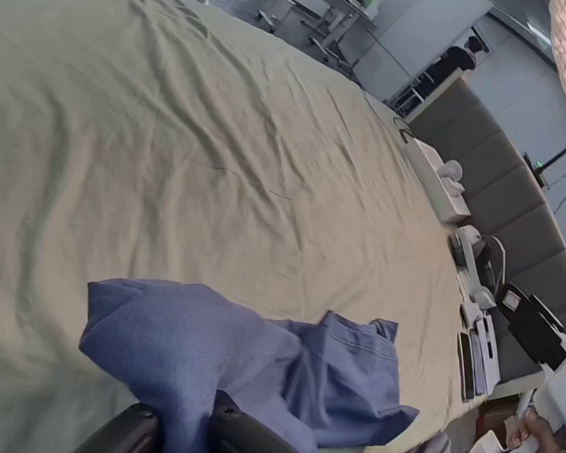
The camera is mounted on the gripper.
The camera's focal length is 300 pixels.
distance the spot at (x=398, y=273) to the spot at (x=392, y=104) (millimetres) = 2815
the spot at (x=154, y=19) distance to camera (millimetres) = 529
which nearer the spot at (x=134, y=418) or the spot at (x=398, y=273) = spot at (x=134, y=418)
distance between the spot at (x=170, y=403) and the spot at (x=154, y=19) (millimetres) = 733
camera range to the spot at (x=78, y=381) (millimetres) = 164
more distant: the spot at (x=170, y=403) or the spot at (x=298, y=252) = spot at (x=298, y=252)
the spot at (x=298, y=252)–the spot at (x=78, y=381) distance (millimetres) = 294
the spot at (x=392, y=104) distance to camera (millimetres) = 2841
